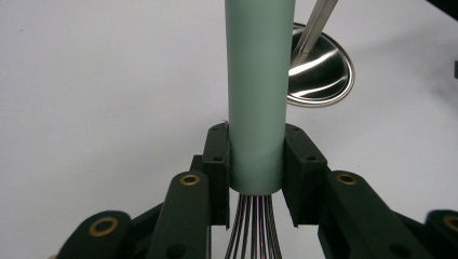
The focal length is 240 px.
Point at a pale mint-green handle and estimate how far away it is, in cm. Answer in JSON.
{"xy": [258, 18], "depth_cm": 7.2}
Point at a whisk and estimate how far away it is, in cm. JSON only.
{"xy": [255, 208], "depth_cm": 9.5}
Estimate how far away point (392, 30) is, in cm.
36.3
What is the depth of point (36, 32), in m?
0.276
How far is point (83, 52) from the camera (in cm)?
27.0
